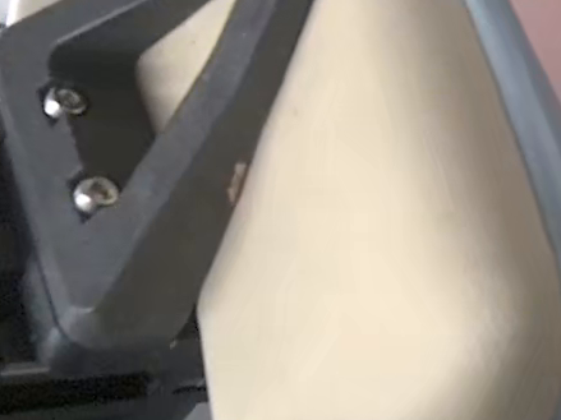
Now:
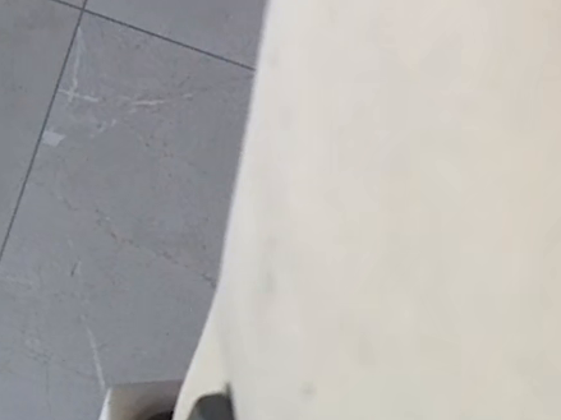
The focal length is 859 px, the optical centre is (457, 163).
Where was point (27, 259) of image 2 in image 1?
out of view
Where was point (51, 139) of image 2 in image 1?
out of view
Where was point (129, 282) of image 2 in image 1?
out of view
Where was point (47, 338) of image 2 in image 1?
out of view
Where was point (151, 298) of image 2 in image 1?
out of view
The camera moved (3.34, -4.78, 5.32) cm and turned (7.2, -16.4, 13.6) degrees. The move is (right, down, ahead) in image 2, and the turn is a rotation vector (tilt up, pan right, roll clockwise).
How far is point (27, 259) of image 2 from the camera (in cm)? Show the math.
Match in image 1: out of view, so can't triangulate
Depth ≈ 57.9 cm
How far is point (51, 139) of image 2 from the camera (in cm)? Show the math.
Match in image 1: out of view, so can't triangulate
Depth ≈ 58.8 cm
